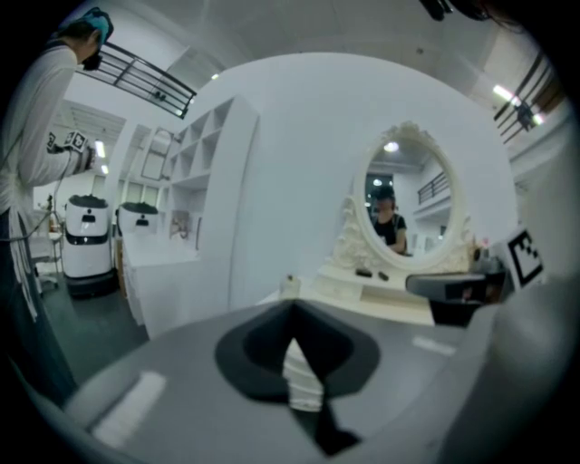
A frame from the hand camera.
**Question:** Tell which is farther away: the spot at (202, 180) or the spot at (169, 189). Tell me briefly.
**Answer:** Looks like the spot at (169, 189).

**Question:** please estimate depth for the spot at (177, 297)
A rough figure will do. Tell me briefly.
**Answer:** I'd say 22 inches.

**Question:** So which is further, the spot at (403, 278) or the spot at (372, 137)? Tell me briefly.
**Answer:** The spot at (372, 137).

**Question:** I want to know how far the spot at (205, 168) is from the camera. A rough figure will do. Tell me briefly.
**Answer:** The camera is 35 inches from the spot at (205, 168).

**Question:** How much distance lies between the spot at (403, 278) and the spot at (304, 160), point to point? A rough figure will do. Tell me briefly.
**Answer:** 30 inches or so.

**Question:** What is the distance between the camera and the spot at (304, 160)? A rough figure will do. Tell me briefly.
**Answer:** I'd say 29 inches.

